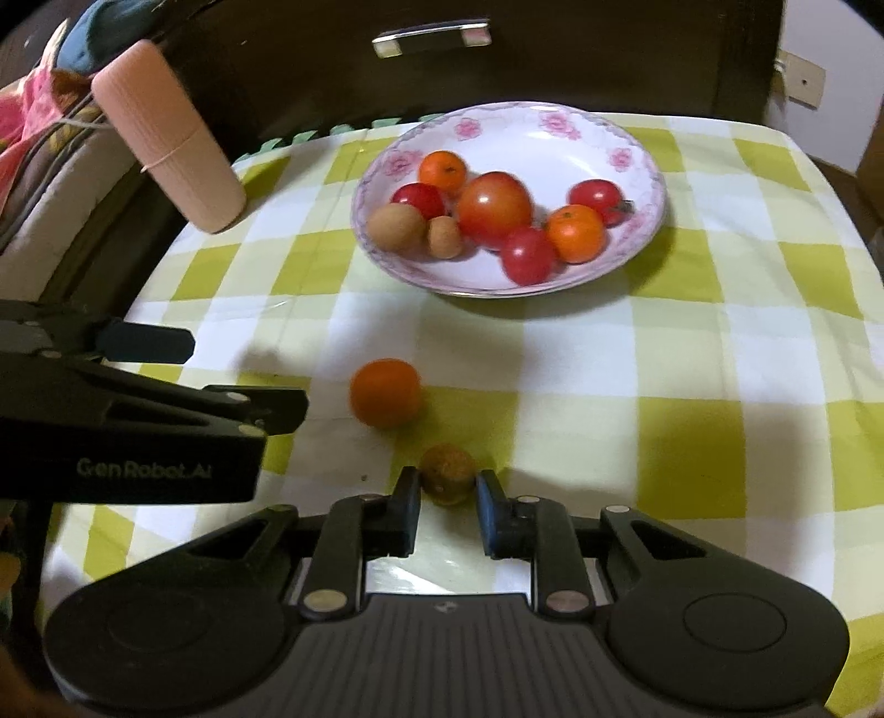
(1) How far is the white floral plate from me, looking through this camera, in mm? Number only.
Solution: 249
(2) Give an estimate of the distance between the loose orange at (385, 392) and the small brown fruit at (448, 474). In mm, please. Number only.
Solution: 56
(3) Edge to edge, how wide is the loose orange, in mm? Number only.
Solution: 36
